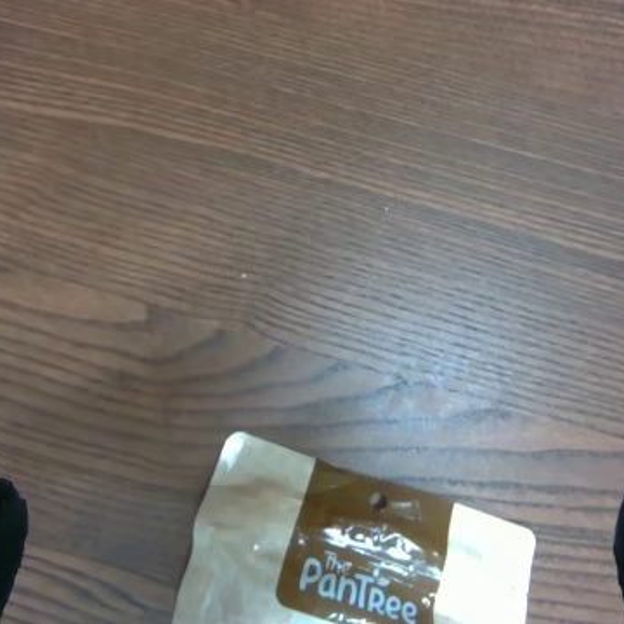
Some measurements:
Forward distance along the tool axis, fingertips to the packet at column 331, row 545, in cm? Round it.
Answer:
11
